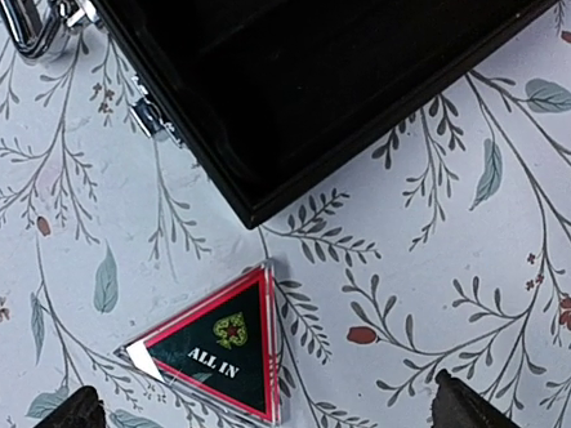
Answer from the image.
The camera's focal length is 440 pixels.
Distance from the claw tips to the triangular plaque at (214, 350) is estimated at 6 centimeters.
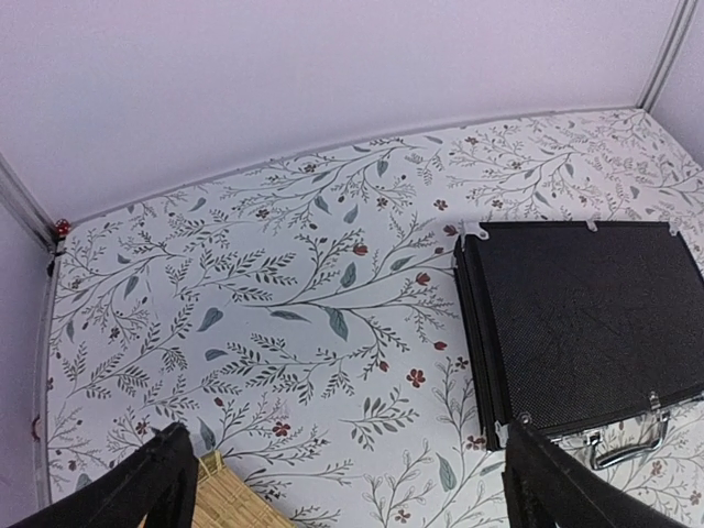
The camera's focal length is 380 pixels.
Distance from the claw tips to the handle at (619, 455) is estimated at 33 centimeters.
